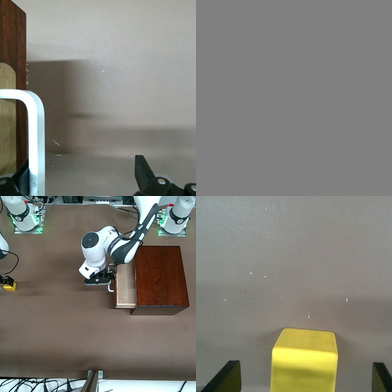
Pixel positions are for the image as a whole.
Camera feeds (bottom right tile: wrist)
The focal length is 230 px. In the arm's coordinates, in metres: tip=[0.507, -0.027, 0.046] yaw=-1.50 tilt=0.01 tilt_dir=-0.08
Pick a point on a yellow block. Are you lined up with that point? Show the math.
Yellow block: at (305, 370)
Spot straight below the gripper: (308, 367)
Offset right in the image ≈ -0.002 m
Offset up in the image ≈ -0.001 m
Image right, in the arm's axes = (cos(yaw), sin(yaw)) = (cos(-1.50), sin(-1.50)) = (0.071, -0.997)
Image up, in the arm's axes = (-sin(yaw), cos(yaw)) = (0.997, 0.071)
Move = offset right · image right + offset up · image up = -0.002 · (0.071, -0.997) + (-0.001) · (0.997, 0.071) = (-0.001, 0.002) m
Goal = tip + move = (0.507, -0.027) + (-0.001, 0.002) = (0.506, -0.025) m
Distance to move = √((-0.001)² + 0.002²) = 0.002 m
Lined up (within 0.02 m)? 0.002 < 0.02, so yes
